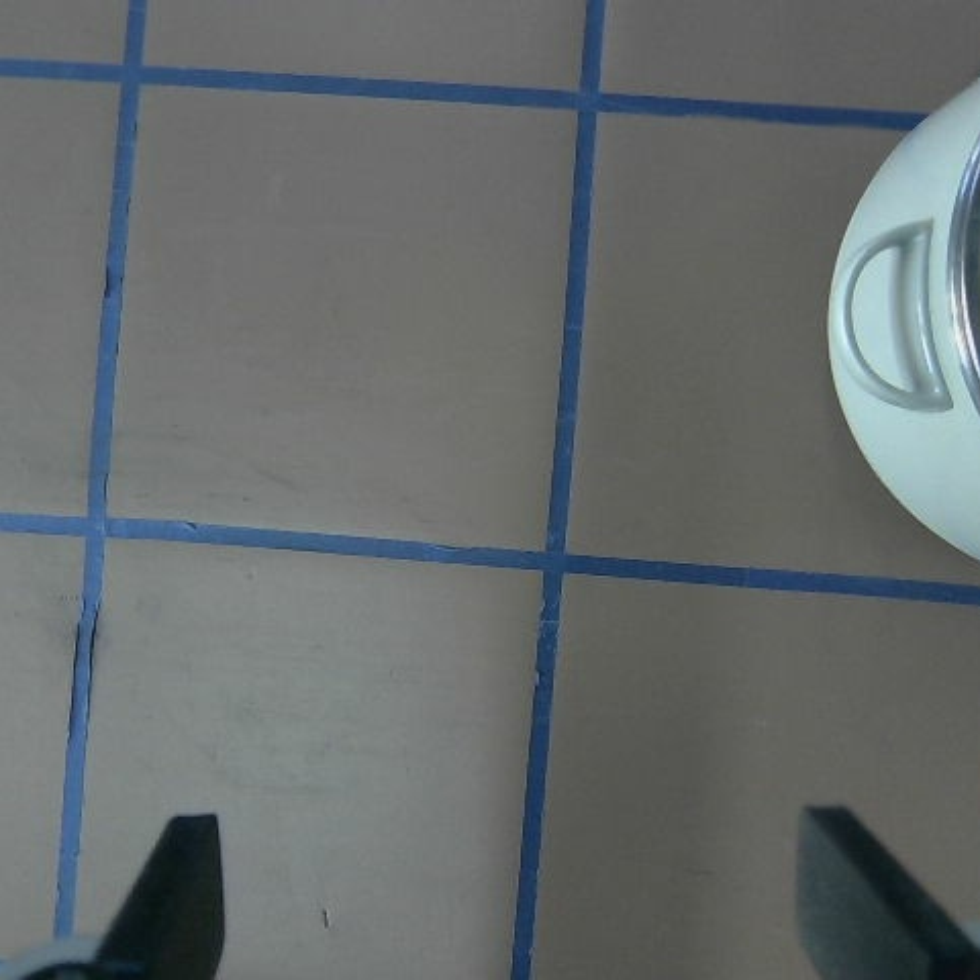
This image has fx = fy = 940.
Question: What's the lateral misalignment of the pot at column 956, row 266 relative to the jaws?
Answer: It's 0.180 meters to the right.

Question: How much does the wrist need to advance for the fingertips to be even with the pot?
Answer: 0.196 meters forward.

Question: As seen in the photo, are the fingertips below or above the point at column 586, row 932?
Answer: The fingertips appear above the point at column 586, row 932 in the photo.

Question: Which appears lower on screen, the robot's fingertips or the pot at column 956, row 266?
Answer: In the picture, the robot's fingertips appear lower than the pot at column 956, row 266.

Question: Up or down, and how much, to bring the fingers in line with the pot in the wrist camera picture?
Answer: Estimate: 0.120 meters up.

